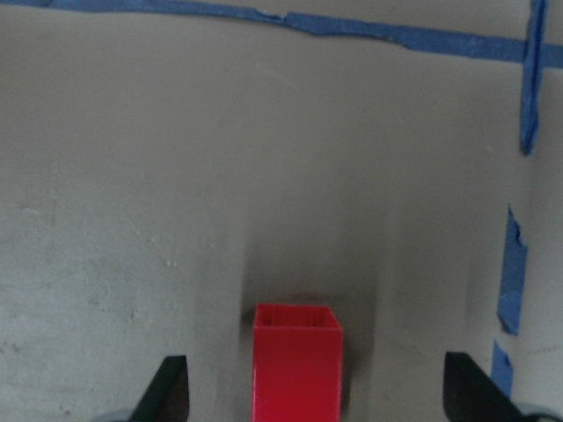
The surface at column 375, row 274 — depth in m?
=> ~0.177 metres
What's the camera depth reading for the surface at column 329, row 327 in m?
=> ~0.156 metres
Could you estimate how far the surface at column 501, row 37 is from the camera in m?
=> ~0.174 metres
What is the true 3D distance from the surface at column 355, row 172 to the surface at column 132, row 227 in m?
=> ~0.094 metres
